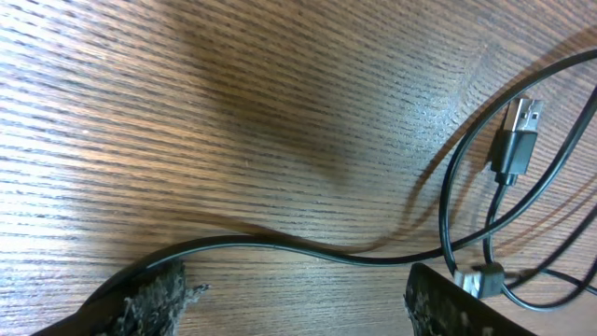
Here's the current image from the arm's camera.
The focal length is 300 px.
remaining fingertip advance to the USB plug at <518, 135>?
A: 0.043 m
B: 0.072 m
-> A
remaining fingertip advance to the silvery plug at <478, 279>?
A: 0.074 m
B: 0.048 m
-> B
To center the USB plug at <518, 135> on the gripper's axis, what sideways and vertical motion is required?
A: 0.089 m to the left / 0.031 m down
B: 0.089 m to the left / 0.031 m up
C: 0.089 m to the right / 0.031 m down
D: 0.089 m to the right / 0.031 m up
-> D
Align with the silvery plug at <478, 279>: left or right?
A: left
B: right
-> B
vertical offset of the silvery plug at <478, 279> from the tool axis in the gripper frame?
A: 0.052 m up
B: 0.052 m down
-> B
